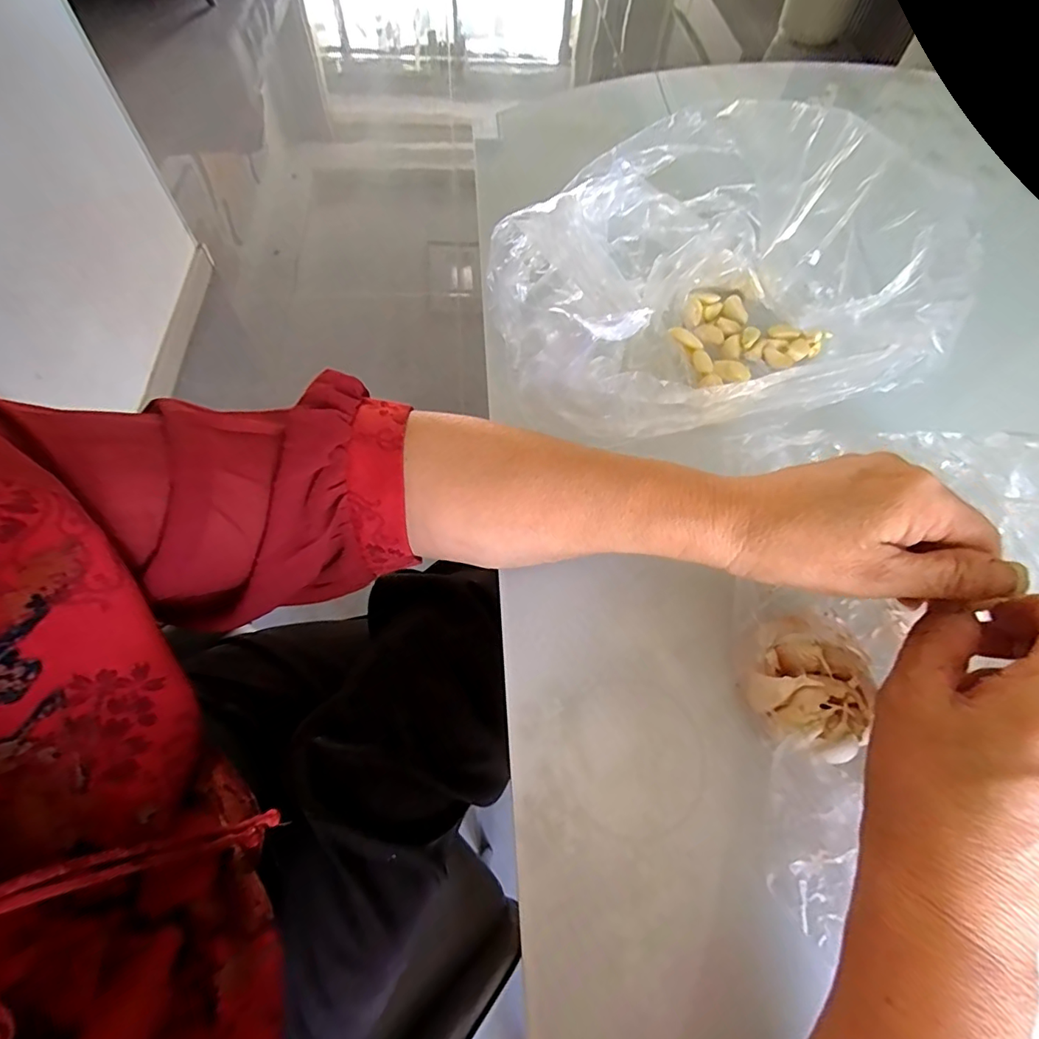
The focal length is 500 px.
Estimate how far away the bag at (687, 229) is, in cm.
31.6
